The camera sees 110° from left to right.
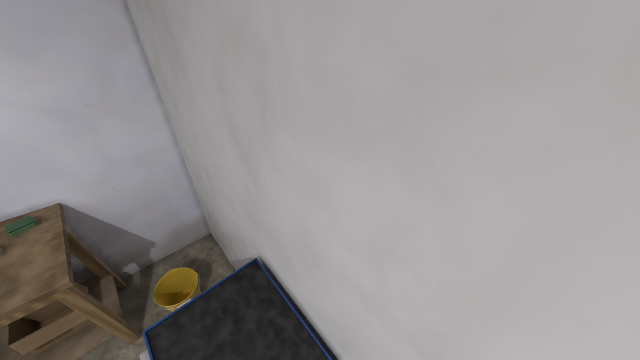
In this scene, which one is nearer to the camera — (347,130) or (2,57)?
(347,130)

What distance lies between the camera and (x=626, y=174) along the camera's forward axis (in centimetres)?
15.9

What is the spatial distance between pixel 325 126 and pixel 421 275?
0.279m

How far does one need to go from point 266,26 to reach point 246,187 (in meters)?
0.551

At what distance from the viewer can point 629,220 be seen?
16.7 cm

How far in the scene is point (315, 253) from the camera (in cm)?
60.0

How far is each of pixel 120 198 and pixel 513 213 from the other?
200.4cm

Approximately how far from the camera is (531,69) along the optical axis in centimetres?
17.4

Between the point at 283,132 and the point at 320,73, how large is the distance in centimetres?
17.4

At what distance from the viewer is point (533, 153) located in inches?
7.57

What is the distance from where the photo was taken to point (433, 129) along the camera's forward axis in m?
0.246

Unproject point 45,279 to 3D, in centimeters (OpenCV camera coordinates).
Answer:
(-120.4, 43.7, 98.6)

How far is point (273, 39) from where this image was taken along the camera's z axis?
1.264 ft

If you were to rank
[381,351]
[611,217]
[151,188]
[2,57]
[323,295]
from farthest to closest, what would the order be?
[151,188], [2,57], [323,295], [381,351], [611,217]

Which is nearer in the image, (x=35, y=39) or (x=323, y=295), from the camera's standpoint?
(x=323, y=295)

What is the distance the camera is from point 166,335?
0.811 metres

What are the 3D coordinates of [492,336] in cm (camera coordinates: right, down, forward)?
(22.6, 20.5, 29.4)

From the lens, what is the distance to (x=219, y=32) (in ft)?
1.692

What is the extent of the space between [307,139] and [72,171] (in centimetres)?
160.8

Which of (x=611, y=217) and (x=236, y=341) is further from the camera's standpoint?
(x=236, y=341)

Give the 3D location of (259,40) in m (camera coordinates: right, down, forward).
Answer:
(-0.112, -0.258, 0.416)

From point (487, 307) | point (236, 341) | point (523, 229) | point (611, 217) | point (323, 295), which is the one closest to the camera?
point (611, 217)

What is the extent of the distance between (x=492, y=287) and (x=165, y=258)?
2424mm
